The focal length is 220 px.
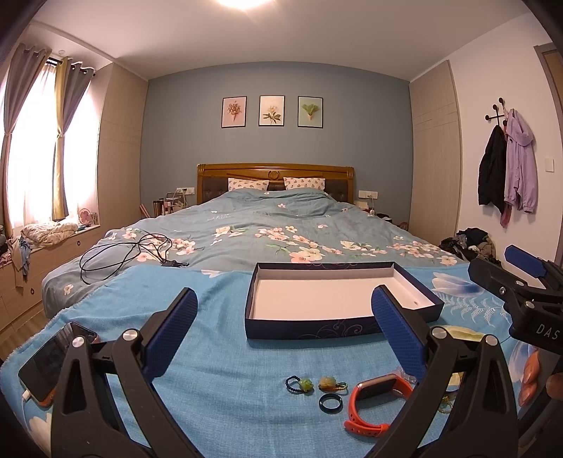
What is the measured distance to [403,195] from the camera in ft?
8.20

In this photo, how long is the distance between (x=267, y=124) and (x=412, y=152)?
6.214ft

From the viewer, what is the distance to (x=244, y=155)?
2.40 meters

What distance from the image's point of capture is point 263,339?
0.816 feet

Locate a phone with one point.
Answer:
[52, 359]

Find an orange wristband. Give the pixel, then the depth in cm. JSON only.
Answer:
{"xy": [372, 402], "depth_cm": 14.5}

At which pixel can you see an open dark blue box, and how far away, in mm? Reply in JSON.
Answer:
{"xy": [337, 299], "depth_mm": 347}

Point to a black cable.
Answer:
[123, 254]

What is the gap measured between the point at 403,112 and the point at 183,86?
293.0 cm

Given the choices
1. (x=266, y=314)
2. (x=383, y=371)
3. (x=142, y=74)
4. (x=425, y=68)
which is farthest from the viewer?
(x=142, y=74)

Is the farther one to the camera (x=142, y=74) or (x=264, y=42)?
(x=142, y=74)

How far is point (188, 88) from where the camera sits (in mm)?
2198

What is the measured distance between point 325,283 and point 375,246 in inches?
26.09

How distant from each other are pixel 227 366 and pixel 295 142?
245.8 cm

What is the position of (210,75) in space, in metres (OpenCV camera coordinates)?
(-0.944, -1.946, 2.169)

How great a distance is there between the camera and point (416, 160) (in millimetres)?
2311

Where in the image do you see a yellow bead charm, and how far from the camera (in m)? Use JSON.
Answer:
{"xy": [330, 382], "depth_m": 0.171}

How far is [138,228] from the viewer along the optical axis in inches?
40.45

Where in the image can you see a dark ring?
(330, 402)

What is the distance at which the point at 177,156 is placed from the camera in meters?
2.40

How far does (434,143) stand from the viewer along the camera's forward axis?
1.90 metres

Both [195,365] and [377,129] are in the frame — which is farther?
[377,129]

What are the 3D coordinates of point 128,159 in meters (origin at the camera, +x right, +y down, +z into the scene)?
(-1.974, -0.862, 2.125)
